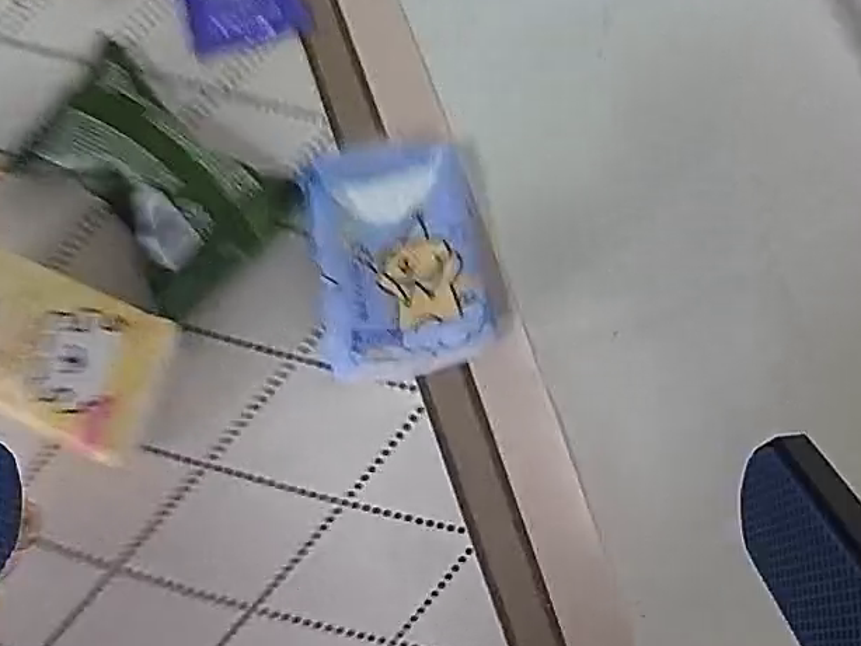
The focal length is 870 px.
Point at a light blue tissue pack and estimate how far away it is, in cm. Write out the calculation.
Location: (405, 259)
Endpoints: (389, 143), (419, 375)
Apparent span = √((419 - 389)² + (375 - 143)²) = 234 px
Real span ≈ 10.8 cm
Depth = focal length × real span / apparent span = 870 × 10.8 / 234 = 40.2 cm
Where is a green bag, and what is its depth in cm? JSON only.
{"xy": [164, 161], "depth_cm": 37.3}
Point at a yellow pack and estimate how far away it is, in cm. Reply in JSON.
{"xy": [59, 358], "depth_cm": 34.4}
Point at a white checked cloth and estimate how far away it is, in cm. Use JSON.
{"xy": [248, 645], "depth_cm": 35.4}
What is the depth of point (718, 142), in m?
0.453
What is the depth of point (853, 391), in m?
0.417
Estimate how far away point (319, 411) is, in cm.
39.2
